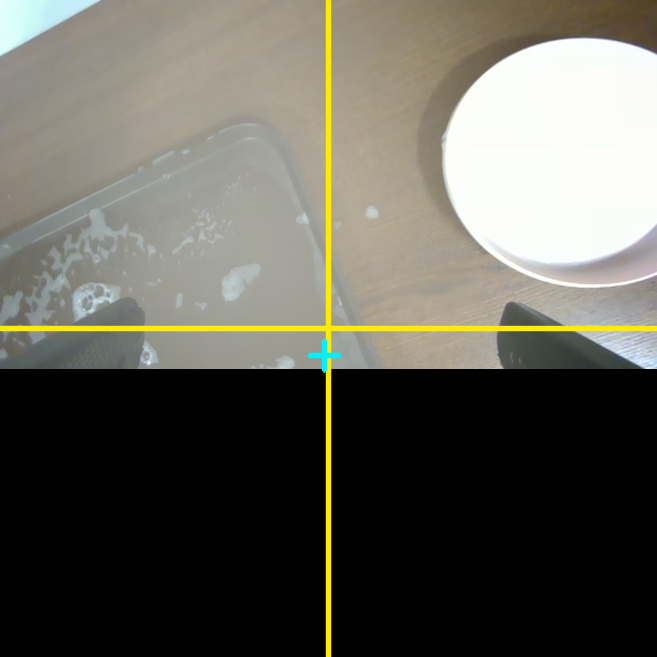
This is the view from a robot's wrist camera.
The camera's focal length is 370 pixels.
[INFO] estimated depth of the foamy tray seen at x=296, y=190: 33.9cm.
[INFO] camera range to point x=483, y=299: 30.2cm.
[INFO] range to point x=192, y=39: 38.7cm.
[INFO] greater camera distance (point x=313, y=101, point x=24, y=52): Point x=24, y=52.
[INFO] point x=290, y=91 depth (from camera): 35.9cm.
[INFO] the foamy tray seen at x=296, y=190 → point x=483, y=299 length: 18.1cm.
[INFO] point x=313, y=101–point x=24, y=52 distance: 35.9cm.
